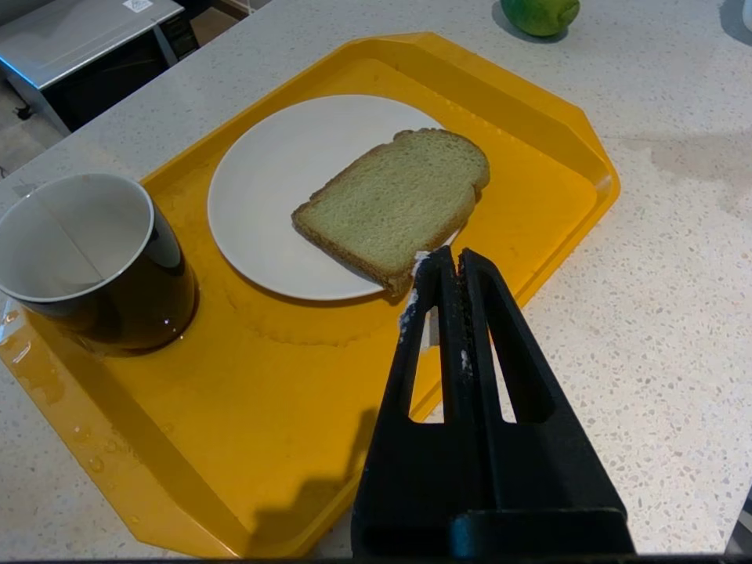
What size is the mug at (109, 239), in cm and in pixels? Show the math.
Real size ≈ 9.6 cm
Opposite edges: (64, 326), (139, 184)
Apparent size = √((139 - 64)² + (326 - 184)²) = 161 px
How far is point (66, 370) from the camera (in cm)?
32.0
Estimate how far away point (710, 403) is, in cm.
31.8
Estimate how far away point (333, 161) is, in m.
0.424
